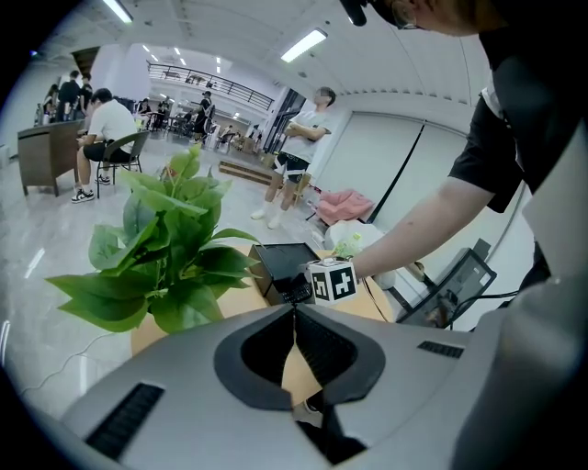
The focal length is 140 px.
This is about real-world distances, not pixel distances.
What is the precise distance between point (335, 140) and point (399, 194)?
2.02m

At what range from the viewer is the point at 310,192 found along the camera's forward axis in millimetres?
2895

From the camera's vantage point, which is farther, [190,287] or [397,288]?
[397,288]

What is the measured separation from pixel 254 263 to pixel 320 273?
0.395ft

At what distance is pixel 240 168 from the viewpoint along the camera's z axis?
122.18 inches

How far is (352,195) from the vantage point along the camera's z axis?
2.35 meters

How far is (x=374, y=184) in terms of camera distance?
218.9 cm

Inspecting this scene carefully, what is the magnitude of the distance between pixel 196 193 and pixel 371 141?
10.582 ft

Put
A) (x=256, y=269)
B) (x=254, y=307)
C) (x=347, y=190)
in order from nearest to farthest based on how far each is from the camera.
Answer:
(x=254, y=307) < (x=256, y=269) < (x=347, y=190)

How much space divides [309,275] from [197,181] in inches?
10.53

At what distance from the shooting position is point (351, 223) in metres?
2.01

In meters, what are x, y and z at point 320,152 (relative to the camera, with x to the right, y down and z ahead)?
(0.695, -2.070, 3.090)

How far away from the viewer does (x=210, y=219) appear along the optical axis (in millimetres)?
137

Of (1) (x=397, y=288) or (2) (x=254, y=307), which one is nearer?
(2) (x=254, y=307)

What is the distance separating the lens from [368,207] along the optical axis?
2088 mm

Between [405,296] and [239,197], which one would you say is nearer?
[405,296]

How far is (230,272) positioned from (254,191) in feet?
8.82

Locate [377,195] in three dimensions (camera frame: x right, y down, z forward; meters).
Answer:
(1.481, -0.724, 2.147)

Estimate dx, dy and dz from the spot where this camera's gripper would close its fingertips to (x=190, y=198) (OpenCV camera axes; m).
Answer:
(-0.107, -0.091, 0.006)

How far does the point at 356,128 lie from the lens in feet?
8.05

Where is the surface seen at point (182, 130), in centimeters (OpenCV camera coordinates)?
(-315.6, -305.7, 278.6)

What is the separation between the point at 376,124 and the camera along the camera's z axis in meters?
2.09

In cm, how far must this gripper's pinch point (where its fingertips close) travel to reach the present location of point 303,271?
23.8

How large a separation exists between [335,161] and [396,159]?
138.9 centimetres

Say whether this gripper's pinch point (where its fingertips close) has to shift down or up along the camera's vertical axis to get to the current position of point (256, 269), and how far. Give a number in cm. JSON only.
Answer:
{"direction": "down", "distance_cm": 4.6}

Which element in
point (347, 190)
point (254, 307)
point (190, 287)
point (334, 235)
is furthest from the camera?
point (347, 190)

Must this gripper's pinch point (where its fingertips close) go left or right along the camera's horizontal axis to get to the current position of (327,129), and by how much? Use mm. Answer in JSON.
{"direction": "right", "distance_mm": 338}
